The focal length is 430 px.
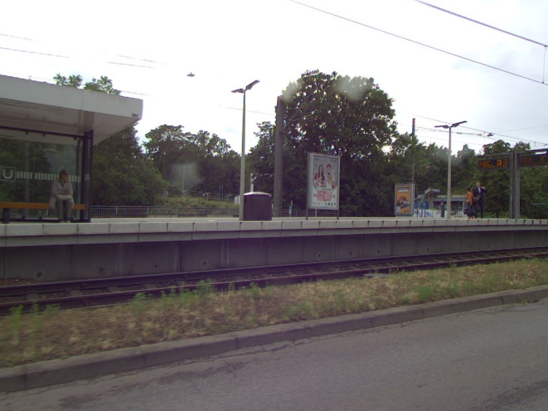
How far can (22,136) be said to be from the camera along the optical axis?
11991 mm

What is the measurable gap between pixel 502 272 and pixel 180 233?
6.62 metres

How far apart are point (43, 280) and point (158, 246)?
248 cm

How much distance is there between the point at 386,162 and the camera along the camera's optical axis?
4481 centimetres

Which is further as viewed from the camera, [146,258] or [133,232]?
[146,258]

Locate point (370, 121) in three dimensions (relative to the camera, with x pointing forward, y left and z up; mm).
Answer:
(41493, -9112, 7697)

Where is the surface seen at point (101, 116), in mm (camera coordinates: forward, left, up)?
(9298, 3805, 1875)

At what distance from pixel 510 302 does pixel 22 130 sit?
10.8 meters

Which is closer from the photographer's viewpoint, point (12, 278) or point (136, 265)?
point (12, 278)

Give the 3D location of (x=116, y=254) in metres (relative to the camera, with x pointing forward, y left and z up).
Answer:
(9.12, 3.41, -1.02)

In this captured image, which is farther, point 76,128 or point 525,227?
point 525,227

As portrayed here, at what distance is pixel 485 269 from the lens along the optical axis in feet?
29.3

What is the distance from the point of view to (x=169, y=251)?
9.80 meters

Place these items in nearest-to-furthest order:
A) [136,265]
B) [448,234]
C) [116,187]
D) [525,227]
[136,265]
[448,234]
[525,227]
[116,187]

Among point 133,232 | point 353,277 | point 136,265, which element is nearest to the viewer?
point 353,277

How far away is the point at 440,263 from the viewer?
10794 millimetres

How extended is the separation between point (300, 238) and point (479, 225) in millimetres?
7629

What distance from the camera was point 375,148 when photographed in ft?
139

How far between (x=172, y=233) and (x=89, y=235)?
5.53 ft

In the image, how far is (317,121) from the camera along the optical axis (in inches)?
1607

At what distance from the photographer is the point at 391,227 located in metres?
13.2

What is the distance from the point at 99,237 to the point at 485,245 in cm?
1450

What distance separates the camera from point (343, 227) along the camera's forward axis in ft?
39.7
